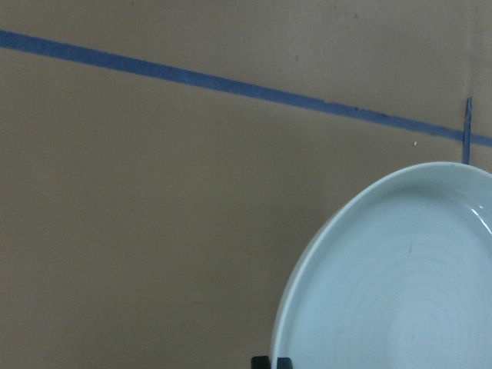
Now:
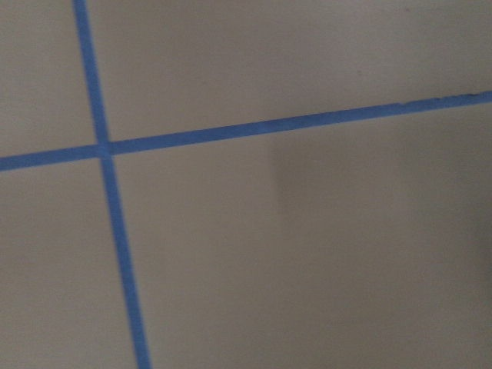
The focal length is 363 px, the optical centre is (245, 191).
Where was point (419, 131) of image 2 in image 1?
[332, 134]
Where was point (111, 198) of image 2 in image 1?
out of view
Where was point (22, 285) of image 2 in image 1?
out of view
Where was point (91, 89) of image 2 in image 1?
out of view
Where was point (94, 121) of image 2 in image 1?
out of view
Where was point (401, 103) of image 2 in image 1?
[324, 101]
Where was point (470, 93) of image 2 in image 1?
[383, 113]
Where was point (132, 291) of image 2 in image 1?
out of view
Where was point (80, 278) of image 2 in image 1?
out of view
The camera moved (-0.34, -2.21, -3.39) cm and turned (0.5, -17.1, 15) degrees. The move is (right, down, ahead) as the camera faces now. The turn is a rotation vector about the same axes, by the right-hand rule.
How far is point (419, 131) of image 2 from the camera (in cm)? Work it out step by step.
Match in image 1: (332, 134)
Lens distortion: small
Corrected for the turn = (332, 134) rotated by (-0.5, 17.1, -15) degrees = (437, 92)
Disparity in y = 92 - 131 = -39 px
Pixels from centre = 92 - 191 = -99 px
Depth = (focal length · move down - pixels from centre · move ahead) / disparity = (363 · (-2.21) - (-99) · (-3.39)) / (-39) = (-802.23 - 335.61) / (-39) = -1137.84 / (-39) = 29.2 cm
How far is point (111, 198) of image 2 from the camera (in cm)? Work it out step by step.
Match in image 1: out of view, so can't triangulate
Depth ≈ 27.4 cm
